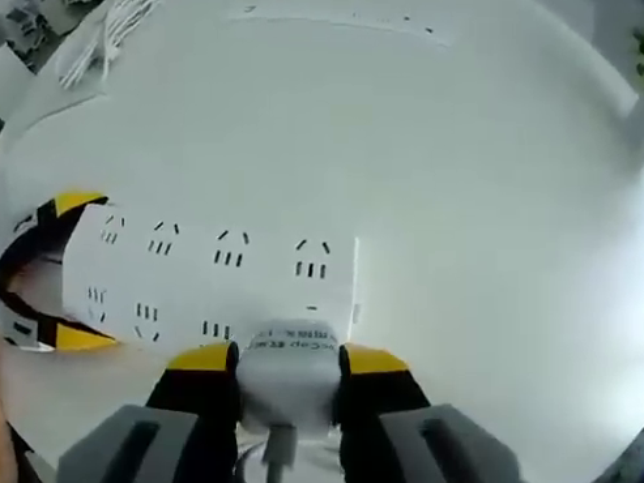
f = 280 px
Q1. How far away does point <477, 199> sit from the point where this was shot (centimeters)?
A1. Approx. 19.5 cm

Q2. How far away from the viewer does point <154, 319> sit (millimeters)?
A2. Approx. 140 mm

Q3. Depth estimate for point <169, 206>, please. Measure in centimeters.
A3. Approx. 18.0 cm

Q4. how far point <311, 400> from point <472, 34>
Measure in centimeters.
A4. Approx. 45.6 cm

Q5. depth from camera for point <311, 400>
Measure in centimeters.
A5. Approx. 8.1 cm

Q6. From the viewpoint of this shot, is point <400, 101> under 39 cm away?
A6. Yes

